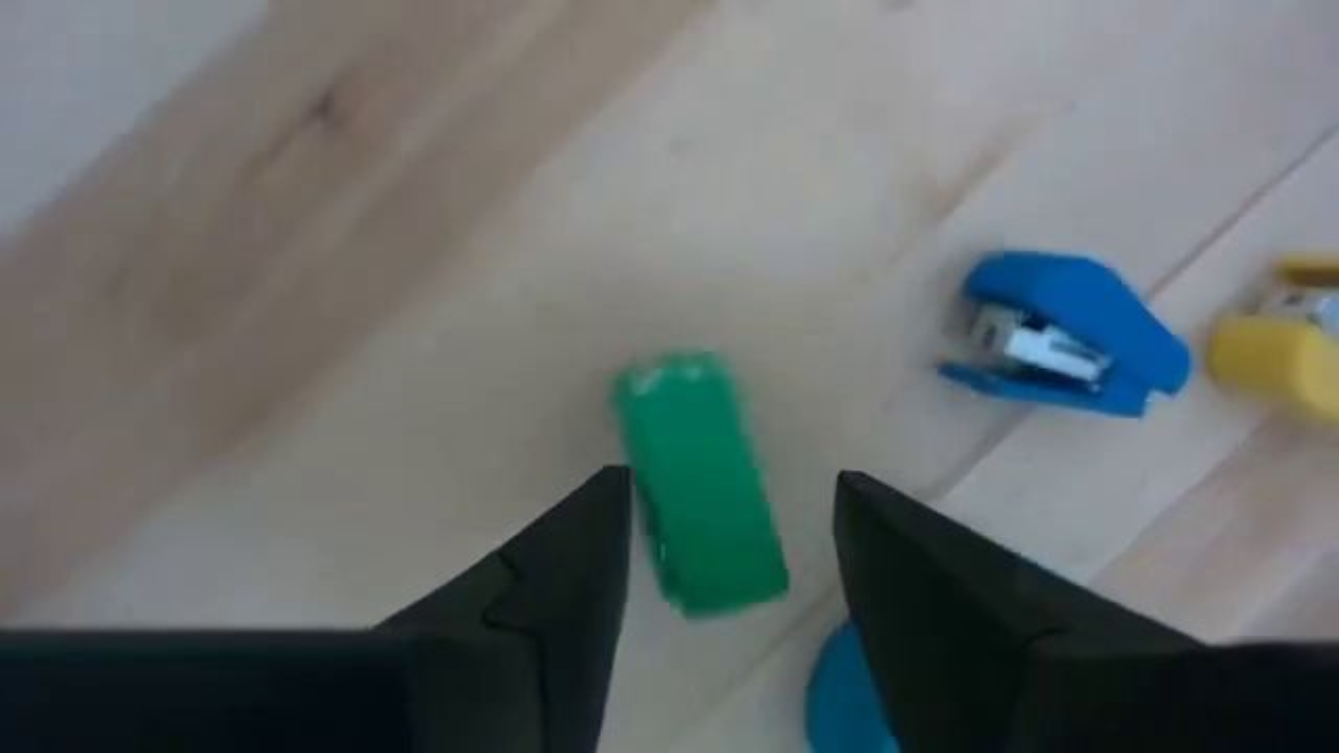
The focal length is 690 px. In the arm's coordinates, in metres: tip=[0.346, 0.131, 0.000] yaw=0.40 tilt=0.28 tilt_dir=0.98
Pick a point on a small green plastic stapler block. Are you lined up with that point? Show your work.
Small green plastic stapler block: pixel (701, 509)
Spot straight below the gripper: (738, 499)
Gap right in the picture ~ -0.008 m
Gap up in the picture ~ 0.002 m
Picture right, in the arm's axes = (cos(yaw), sin(yaw)) = (cos(0.40), sin(0.40)) = (0.921, 0.389)
Picture up, in the arm's axes = (-sin(yaw), cos(yaw)) = (-0.389, 0.921)
Move = gap right * picture right + gap up * picture up = -0.008 * (0.921, 0.389) + 0.002 * (-0.389, 0.921) = (-0.008, -0.001) m
Target = tip + move = (0.346, 0.131) + (-0.008, -0.001) = (0.338, 0.130) m
Length of the move = sqrt((-0.008)**2 + (-0.001)**2) = 0.008 m
Lined up (within 0.02 m)? 0.008 < 0.02, so yes
